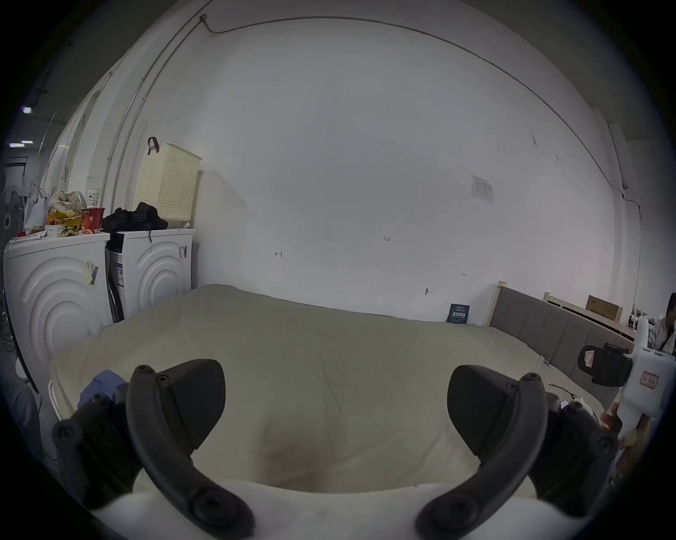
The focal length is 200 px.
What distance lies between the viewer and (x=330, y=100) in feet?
3.38

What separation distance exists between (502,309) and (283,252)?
1538 millimetres

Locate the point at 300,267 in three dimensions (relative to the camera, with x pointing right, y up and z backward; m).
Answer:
(-0.230, 0.020, -1.216)

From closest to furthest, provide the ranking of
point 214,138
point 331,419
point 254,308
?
1. point 331,419
2. point 254,308
3. point 214,138

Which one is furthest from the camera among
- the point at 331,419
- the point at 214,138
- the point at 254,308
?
the point at 214,138

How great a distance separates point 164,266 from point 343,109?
1461mm

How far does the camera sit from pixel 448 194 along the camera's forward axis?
1.12m

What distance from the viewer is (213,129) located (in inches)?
41.75

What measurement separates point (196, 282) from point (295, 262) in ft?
2.67

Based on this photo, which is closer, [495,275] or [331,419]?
[331,419]

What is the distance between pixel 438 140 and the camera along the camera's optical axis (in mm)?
1061

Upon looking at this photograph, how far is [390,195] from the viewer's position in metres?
1.14

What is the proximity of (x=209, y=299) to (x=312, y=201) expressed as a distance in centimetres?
81.5

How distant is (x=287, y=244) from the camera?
1.20 m

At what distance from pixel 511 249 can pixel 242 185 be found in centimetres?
201.0

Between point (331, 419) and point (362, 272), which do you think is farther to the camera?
point (362, 272)

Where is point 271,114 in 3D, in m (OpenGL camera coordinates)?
(-0.459, 1.078, -1.051)

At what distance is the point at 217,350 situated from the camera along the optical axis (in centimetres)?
54.1

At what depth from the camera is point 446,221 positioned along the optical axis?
1.15 meters

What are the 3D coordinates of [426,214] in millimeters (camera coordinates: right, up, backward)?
(557, 356, -1151)

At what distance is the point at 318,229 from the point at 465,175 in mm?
1078

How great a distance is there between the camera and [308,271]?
121.8 cm
